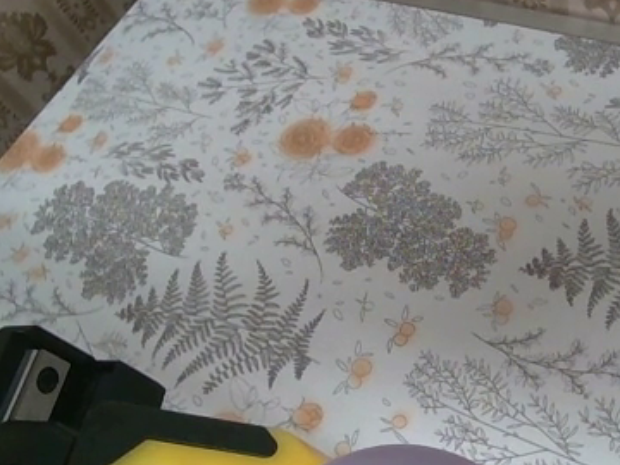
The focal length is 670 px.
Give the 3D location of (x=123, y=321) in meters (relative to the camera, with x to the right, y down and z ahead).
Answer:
(-0.133, 0.064, 0.499)

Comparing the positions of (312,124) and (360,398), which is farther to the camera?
(312,124)

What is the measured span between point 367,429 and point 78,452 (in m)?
0.281

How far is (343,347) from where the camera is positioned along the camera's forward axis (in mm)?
429

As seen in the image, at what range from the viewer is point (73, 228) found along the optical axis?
56.6 centimetres

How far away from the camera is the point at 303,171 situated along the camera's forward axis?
1.695ft

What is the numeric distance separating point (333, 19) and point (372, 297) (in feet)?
0.914

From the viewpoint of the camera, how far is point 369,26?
0.577 m

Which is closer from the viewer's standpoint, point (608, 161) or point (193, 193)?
point (608, 161)

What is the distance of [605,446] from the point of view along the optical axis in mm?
344

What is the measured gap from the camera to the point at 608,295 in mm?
386

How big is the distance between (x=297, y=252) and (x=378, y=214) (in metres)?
0.063

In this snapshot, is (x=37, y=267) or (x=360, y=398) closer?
(x=360, y=398)

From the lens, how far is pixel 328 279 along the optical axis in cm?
45.9

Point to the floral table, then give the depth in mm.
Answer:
[520, 181], 448 mm

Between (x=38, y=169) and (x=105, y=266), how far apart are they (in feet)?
0.469

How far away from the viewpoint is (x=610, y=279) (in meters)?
0.391

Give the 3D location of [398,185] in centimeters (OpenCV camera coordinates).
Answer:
(6.4, -3.4, 48.0)
